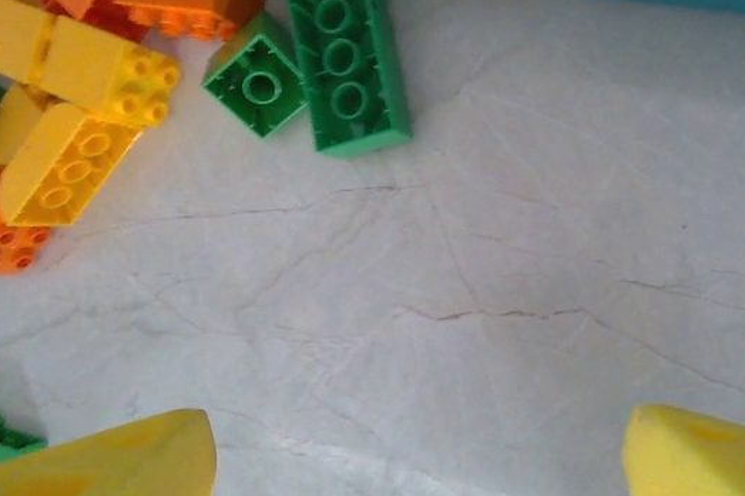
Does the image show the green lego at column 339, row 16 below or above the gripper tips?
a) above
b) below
a
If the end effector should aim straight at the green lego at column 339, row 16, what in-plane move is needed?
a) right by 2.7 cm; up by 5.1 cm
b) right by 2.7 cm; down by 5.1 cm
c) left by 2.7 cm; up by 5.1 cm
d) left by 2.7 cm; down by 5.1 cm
c
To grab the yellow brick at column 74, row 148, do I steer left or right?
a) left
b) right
a
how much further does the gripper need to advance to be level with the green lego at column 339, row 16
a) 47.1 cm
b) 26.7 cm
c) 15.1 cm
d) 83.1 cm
c
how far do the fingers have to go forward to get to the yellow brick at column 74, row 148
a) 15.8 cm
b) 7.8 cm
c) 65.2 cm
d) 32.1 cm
a
